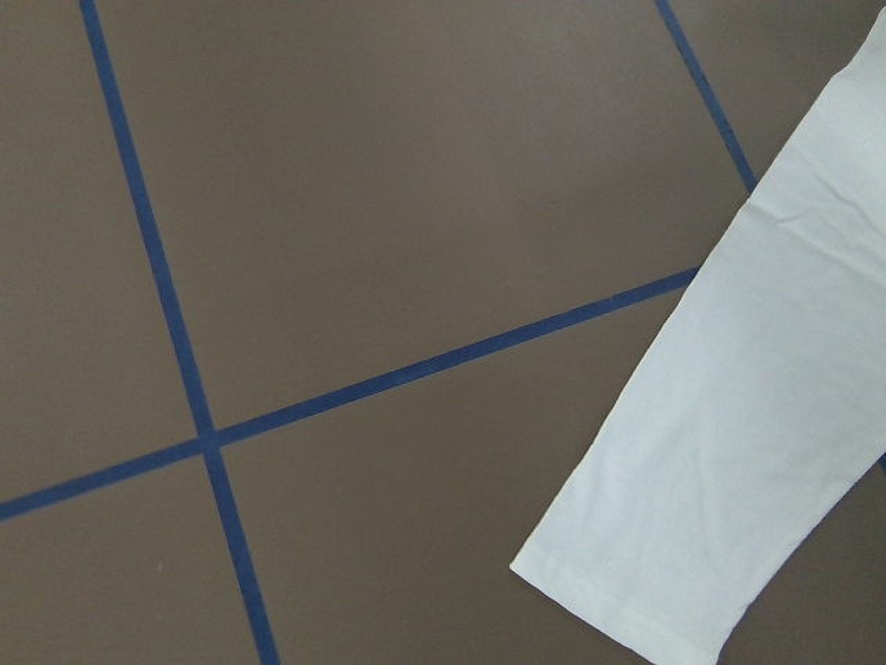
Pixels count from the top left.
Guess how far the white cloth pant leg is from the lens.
~16.4 inches
